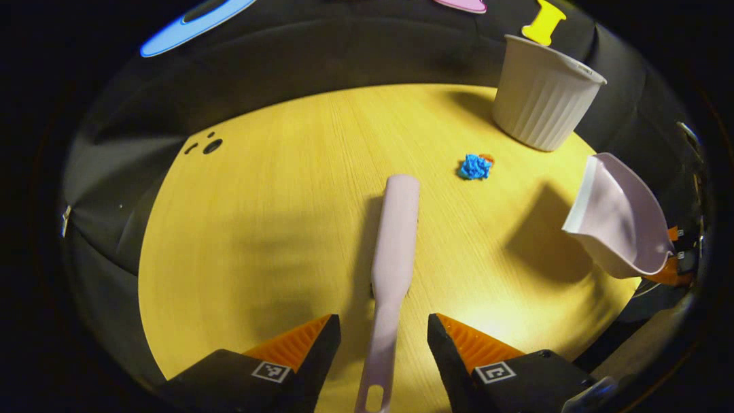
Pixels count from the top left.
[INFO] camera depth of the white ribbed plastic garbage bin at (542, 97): 26.1 cm
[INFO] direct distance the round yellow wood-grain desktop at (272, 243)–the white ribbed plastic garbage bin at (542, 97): 53.2 cm
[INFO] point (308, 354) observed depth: 8.7 cm
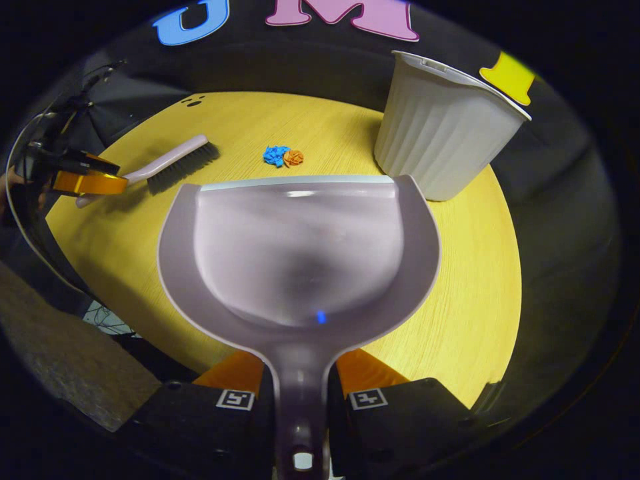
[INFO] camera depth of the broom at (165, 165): 24.5 cm
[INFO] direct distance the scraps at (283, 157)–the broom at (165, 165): 19.4 cm
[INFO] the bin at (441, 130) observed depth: 19.0 cm
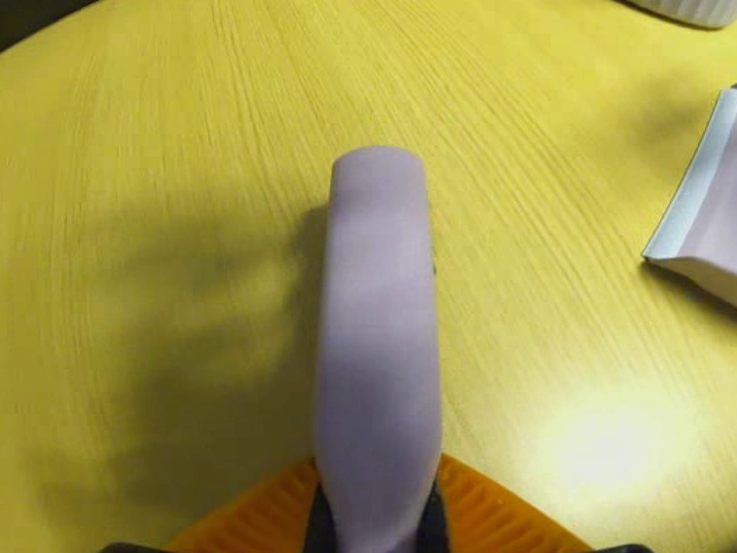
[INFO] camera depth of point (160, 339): 19.3 cm
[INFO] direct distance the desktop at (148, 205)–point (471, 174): 17.8 cm
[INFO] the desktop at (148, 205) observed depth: 22.7 cm
